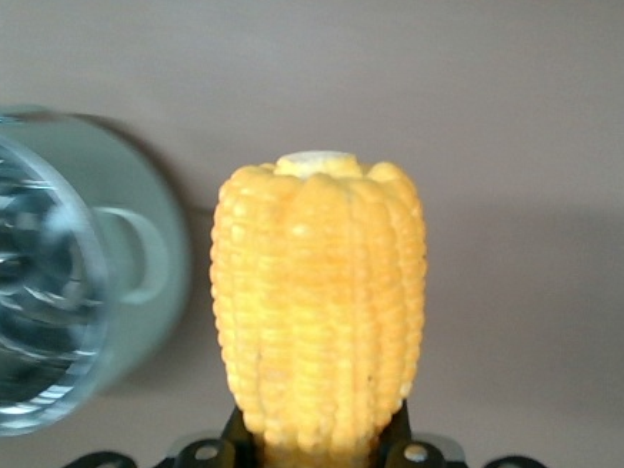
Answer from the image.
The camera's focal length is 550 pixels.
In terms of depth, which comes first from the camera: the spot at pixel (84, 40) or the spot at pixel (601, 224)?
spot at pixel (601, 224)
What is the distance between the spot at pixel (84, 40) and the spot at pixel (109, 203), measured point to point? Report lengths in meters.
0.182
How far is it from the spot at pixel (586, 420) over to the spot at pixel (601, 224)? Report lengths in meters.
0.178
Give me the range from the camera to the spot at pixel (156, 253). Report lengths in meters.
0.466
Let me know the depth of the spot at pixel (109, 203). Report lengths in meters.
0.427
